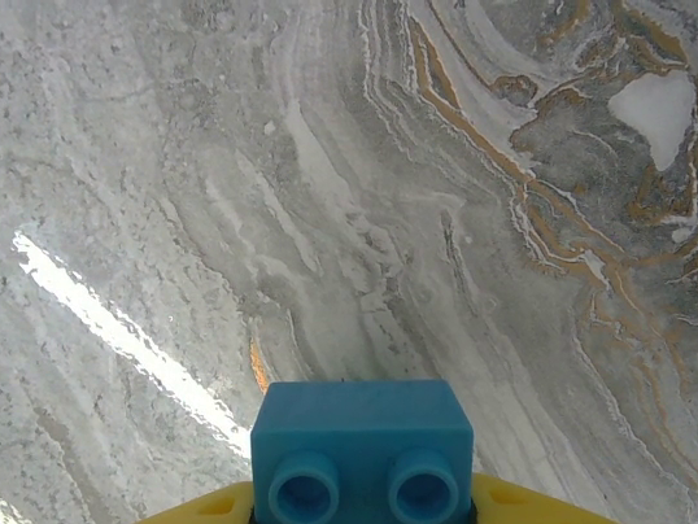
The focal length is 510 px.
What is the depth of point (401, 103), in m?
0.12
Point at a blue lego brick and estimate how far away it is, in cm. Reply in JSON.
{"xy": [365, 463], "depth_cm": 7.2}
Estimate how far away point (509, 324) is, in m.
0.13
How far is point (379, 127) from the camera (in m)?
0.12
